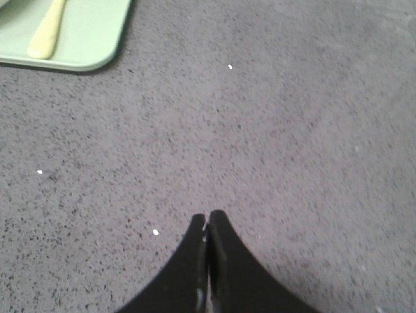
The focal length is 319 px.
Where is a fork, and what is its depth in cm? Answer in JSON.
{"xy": [46, 30], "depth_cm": 34.1}
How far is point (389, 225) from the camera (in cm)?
26.4
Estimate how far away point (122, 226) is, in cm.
24.1
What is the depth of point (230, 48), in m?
0.364
